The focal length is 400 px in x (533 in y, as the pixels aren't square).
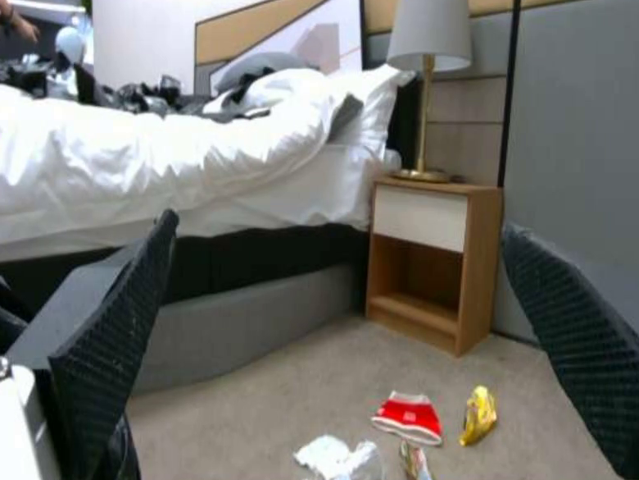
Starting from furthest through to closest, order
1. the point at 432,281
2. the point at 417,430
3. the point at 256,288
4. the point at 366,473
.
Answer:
the point at 432,281 → the point at 256,288 → the point at 417,430 → the point at 366,473

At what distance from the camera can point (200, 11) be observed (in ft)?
8.93

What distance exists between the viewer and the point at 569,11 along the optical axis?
1.30 meters

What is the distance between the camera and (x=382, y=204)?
1434 mm

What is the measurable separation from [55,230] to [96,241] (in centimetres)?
8.3

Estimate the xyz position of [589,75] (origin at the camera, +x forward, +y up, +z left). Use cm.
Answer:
(127.7, 38.8, -85.1)

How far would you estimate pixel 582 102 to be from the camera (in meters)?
1.29

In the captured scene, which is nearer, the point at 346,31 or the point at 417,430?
the point at 417,430

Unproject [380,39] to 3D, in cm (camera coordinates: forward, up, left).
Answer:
(176.5, 65.5, -26.6)

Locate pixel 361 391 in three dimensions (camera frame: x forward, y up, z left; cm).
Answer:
(109.8, -31.2, -11.5)

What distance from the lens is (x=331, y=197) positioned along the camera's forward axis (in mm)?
1323

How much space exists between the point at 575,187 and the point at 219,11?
217.9 cm

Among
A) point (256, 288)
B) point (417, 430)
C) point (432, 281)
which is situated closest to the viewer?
point (417, 430)

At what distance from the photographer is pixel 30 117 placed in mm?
740

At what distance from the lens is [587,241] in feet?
4.28

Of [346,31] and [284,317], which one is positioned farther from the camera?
[346,31]

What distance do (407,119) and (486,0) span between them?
413mm

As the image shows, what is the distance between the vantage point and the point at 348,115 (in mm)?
1426

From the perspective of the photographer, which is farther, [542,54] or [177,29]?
[177,29]

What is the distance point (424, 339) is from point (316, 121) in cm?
67.4

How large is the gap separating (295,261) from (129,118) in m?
0.60

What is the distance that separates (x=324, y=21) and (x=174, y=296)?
4.253 feet

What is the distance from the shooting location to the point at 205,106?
1643 millimetres
